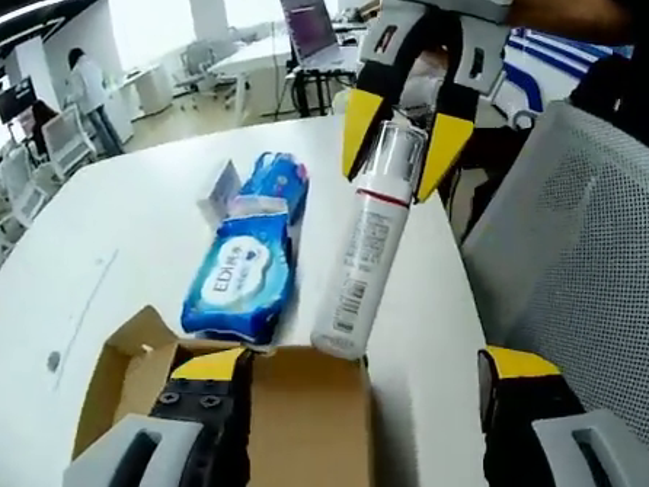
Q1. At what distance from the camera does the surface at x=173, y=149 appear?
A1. ~764mm

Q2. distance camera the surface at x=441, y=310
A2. ~311mm

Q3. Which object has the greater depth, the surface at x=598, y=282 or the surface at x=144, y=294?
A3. the surface at x=144, y=294

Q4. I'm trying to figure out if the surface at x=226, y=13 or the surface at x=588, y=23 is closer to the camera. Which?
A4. the surface at x=588, y=23

